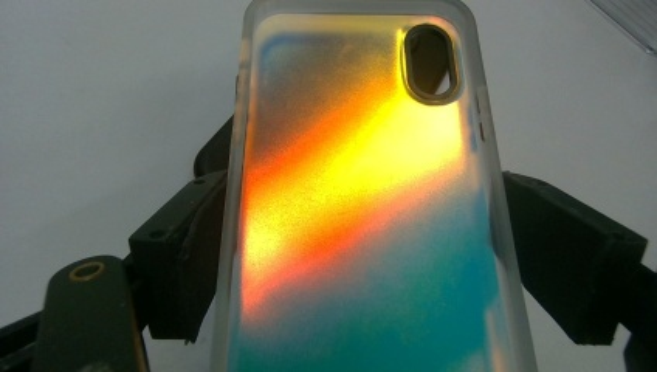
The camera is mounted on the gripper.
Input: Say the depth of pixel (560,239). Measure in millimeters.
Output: 75 millimeters
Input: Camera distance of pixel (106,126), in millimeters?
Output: 155 millimeters
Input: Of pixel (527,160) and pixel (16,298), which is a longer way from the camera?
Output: pixel (527,160)
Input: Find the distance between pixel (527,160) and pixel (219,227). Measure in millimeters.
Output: 179 millimeters
